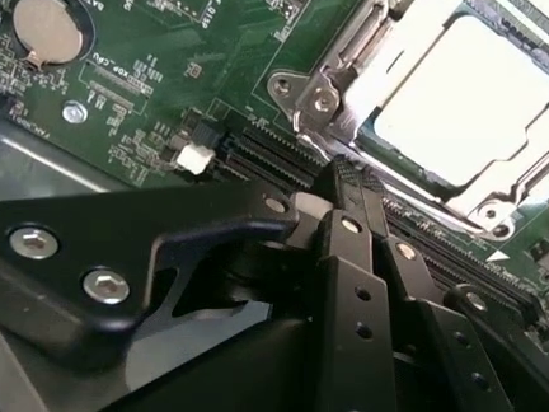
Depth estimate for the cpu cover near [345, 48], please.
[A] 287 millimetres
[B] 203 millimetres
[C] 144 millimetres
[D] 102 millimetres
[C]
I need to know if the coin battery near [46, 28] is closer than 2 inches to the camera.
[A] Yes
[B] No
[B]
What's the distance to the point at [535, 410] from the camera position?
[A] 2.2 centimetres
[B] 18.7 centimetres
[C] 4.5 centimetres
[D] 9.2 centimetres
[D]
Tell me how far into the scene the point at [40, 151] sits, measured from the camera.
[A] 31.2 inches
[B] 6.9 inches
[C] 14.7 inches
[B]
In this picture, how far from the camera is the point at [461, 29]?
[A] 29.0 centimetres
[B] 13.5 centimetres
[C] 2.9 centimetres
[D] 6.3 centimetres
[B]
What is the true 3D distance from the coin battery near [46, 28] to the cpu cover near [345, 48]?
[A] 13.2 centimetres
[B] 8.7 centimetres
[B]
